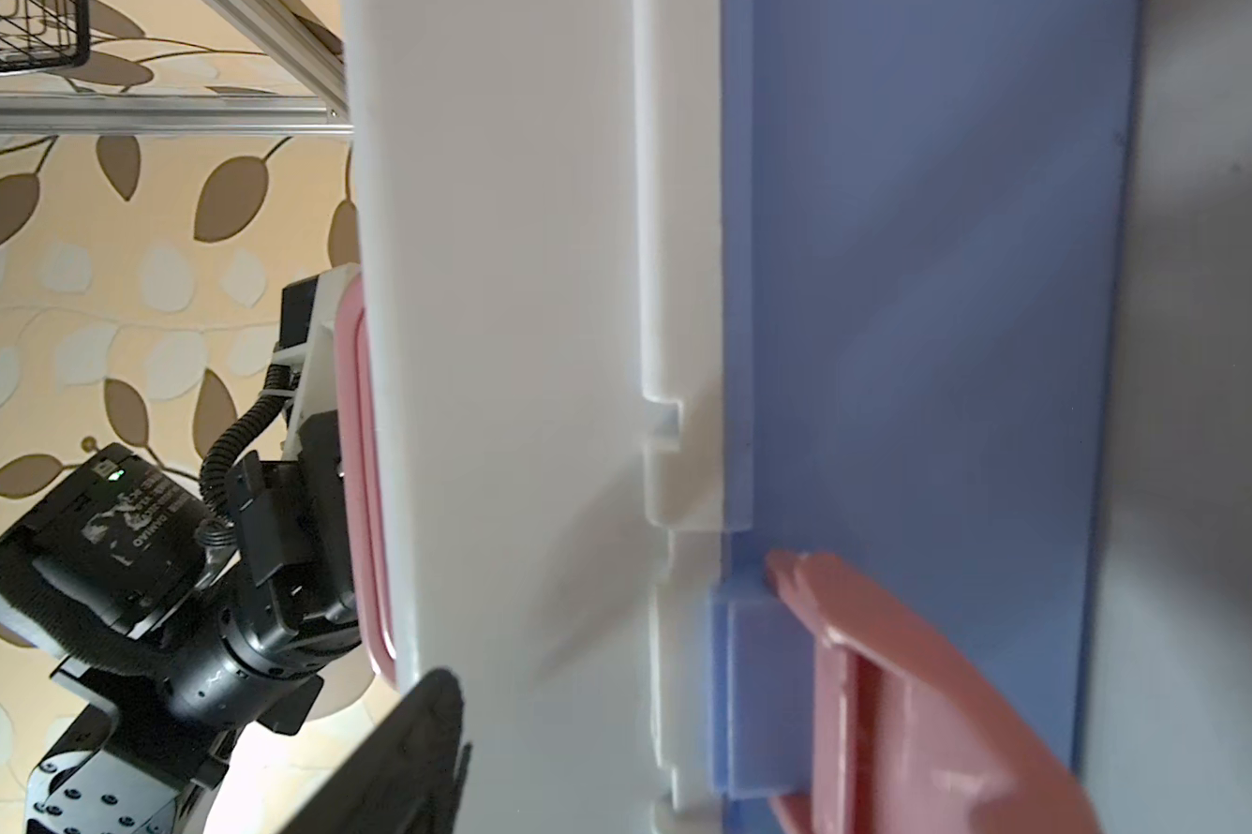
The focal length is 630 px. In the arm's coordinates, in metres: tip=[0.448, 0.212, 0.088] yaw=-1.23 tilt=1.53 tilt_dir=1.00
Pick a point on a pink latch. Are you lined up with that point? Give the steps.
Pink latch: pixel (940, 823)
Spot straight below the gripper: (719, 700)
Gap right in the picture ≈ 0.031 m
Gap up in the picture ≈ -0.009 m
Picture right, in the arm's axes = (cos(yaw), sin(yaw)) = (cos(-1.23), sin(-1.23)) = (0.334, -0.942)
Picture up, in the arm's axes = (-sin(yaw), cos(yaw)) = (0.942, 0.334)
Move = gap right × picture right + gap up × picture up = 0.031 × (0.334, -0.942) + (-0.009) × (0.942, 0.334) = (0.002, -0.032) m
Goal = tip + move = (0.448, 0.212) + (0.002, -0.032) = (0.450, 0.180) m
Length of the move = √(0.002² + (-0.032)²) = 0.032 m
Lined up (within 0.02 m)? 0.032 ≥ 0.02, so no
